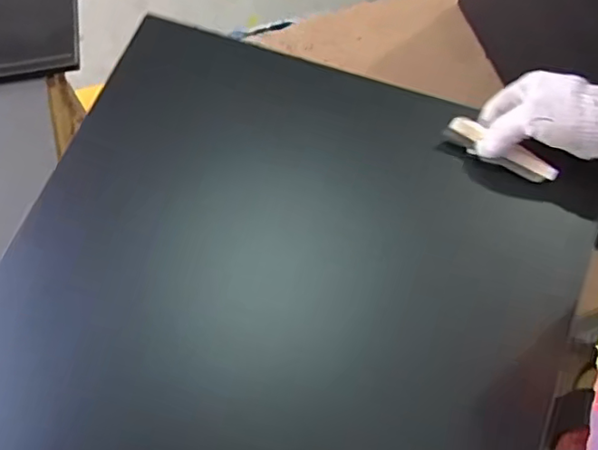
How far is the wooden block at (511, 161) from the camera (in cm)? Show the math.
Opposite edges: (448, 124), (554, 180)
Actual size ≈ 11.0 cm
Apparent size = √((554 - 448)² + (180 - 124)²) = 120 px
Focal length ≈ 560 px
Depth = focal length · actual size / apparent size = 560 · 11.0 / 120 = 51.3 cm
